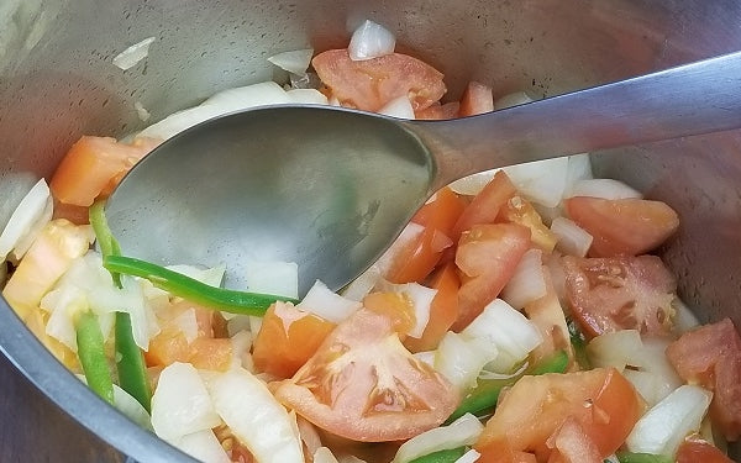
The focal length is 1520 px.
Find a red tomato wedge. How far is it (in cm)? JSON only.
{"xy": [367, 385], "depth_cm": 37.2}
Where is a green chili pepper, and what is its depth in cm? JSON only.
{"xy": [194, 288], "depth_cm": 37.7}
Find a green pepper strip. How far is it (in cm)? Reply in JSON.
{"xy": [124, 327], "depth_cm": 37.2}
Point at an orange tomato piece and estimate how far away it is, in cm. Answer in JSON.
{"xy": [288, 340], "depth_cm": 37.7}
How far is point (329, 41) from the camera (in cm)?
43.0
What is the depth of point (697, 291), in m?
0.420
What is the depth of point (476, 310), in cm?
40.1
